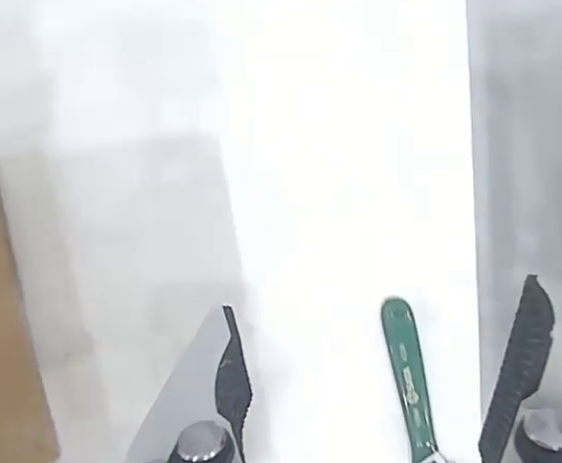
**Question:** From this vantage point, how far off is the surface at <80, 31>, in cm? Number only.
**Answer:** 37.4

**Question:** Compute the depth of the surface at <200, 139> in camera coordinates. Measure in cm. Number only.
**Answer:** 35.4

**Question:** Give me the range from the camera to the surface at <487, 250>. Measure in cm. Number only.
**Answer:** 88.5

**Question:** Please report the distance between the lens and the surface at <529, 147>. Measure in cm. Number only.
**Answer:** 88.0

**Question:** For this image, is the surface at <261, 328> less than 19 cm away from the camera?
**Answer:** No.

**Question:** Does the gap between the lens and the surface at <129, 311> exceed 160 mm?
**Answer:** Yes.

